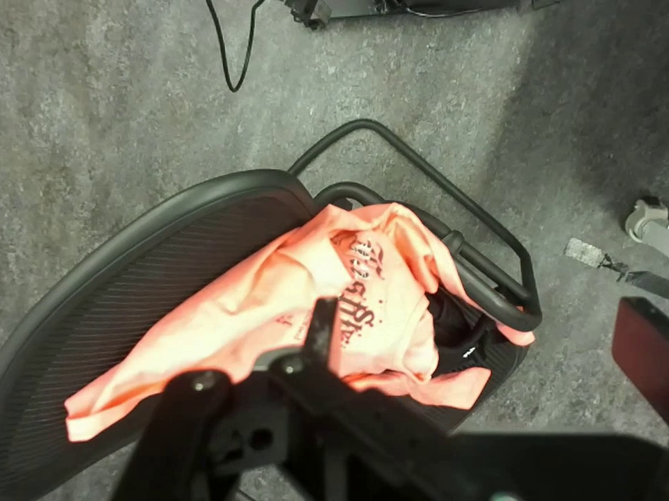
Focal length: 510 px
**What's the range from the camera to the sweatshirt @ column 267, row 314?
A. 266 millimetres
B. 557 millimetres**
B. 557 millimetres

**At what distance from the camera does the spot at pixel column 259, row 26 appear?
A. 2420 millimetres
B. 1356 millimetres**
B. 1356 millimetres

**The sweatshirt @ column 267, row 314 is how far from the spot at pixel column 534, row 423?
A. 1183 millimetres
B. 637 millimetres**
A. 1183 millimetres

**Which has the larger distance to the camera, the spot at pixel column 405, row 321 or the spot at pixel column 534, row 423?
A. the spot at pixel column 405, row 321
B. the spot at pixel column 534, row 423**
B. the spot at pixel column 534, row 423

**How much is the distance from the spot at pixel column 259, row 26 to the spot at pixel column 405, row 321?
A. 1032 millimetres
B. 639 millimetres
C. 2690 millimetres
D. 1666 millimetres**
A. 1032 millimetres

